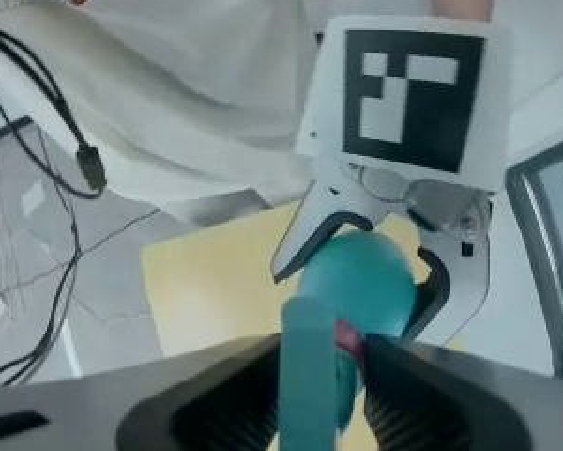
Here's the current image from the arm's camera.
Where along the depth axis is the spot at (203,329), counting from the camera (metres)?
0.564 m
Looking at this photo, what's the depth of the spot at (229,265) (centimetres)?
57.9 cm
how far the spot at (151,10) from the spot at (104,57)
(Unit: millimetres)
52 mm
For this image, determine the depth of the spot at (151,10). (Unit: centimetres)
16.1 cm
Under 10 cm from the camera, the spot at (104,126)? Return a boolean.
false
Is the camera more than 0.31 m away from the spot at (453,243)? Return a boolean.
false
